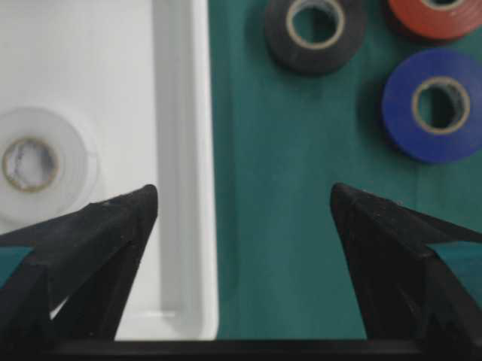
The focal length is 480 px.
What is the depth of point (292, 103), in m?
0.330
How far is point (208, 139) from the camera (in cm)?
29.3
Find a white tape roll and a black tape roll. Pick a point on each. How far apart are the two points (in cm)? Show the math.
White tape roll: at (47, 150), depth ≈ 31.2 cm
Black tape roll: at (306, 58), depth ≈ 31.3 cm
Offset in the image plane ≈ 17.9 cm
Depth offset = 31.3 - 31.2 = 0.1 cm
Distance = sqrt(offset in the image plane^2 + depth offset^2) = sqrt(17.9^2 + 0.1^2) = 17.9 cm
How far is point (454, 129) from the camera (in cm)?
30.8
